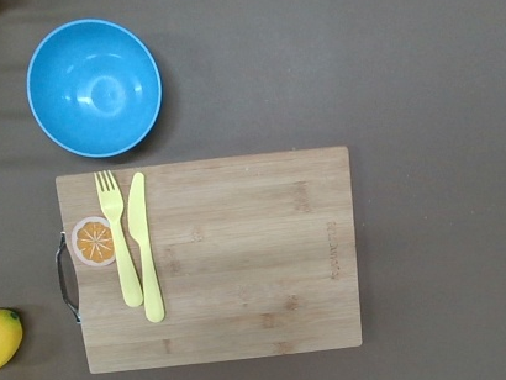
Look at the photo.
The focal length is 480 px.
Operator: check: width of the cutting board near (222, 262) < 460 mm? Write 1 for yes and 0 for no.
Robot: 1
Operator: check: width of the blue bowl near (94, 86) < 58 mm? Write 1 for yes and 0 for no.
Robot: 0
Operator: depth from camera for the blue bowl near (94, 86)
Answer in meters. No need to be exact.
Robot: 0.52
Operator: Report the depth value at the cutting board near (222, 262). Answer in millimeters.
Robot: 551
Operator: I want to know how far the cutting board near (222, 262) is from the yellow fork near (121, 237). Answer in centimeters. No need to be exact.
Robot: 12
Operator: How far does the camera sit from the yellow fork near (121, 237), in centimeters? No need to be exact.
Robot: 54
